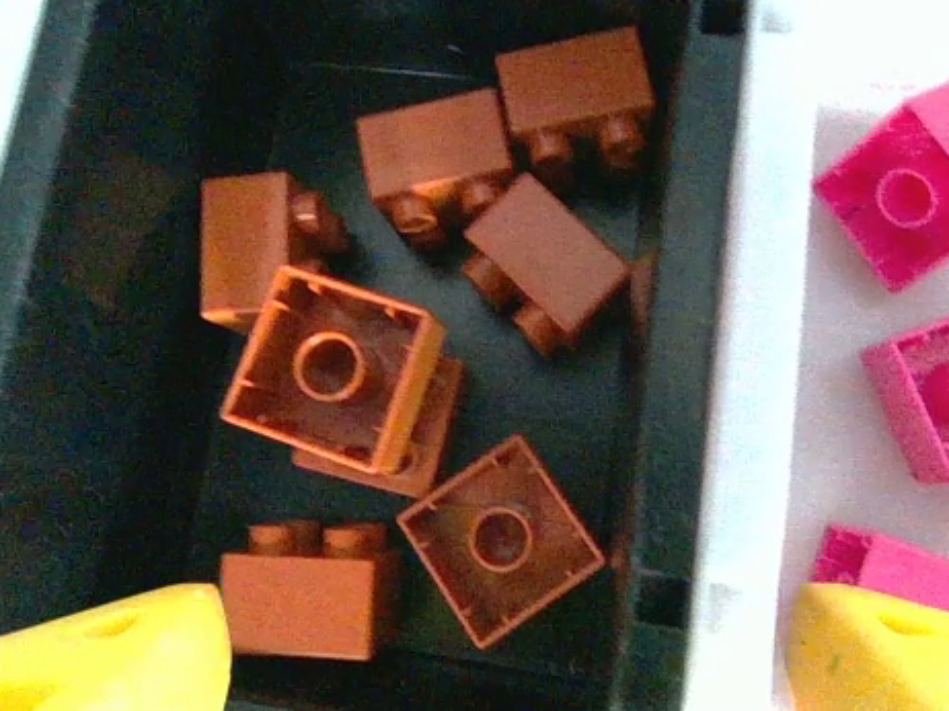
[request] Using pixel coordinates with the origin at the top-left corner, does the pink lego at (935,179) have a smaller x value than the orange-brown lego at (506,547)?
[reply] No
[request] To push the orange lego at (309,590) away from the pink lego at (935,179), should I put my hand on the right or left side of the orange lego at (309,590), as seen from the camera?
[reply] Right
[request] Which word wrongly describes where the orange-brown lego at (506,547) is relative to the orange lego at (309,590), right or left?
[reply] Left
